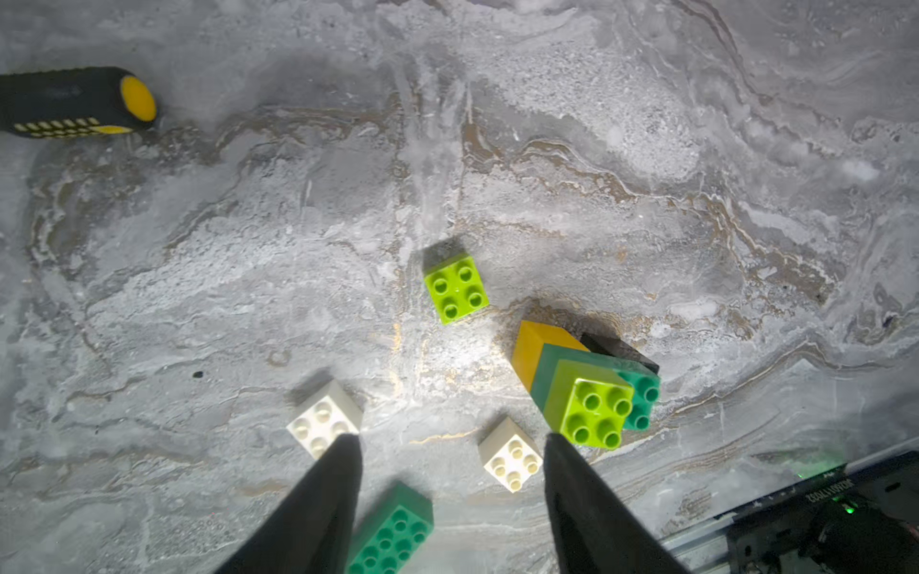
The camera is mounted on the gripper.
To grasp the lime square, the gripper must open about 1.2 inches.
Looking at the dark green long brick and the screwdriver, what sits nearer the lens is the screwdriver.
The estimated depth of the lime square from the camera is 7.6 inches.
